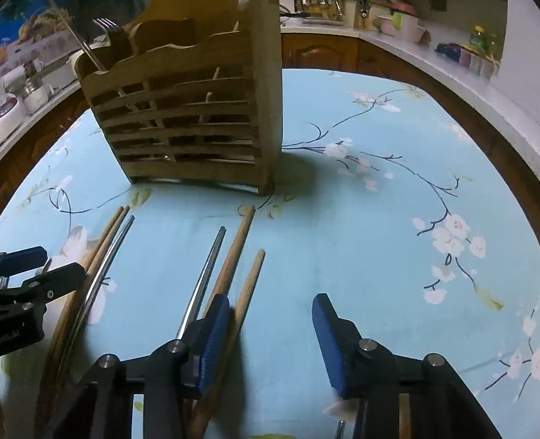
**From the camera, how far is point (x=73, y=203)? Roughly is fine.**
8 in

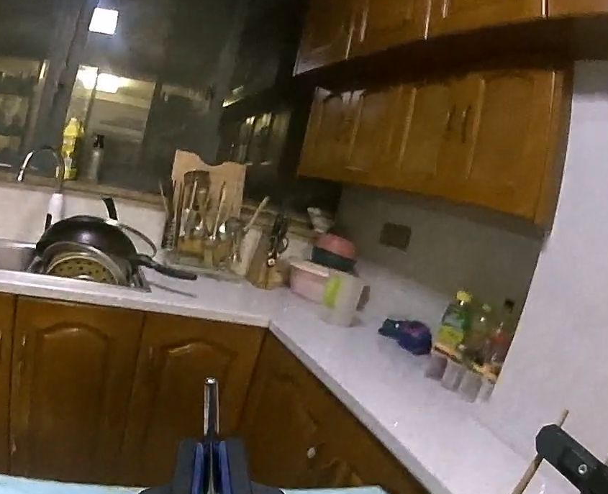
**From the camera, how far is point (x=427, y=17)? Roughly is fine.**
44 in

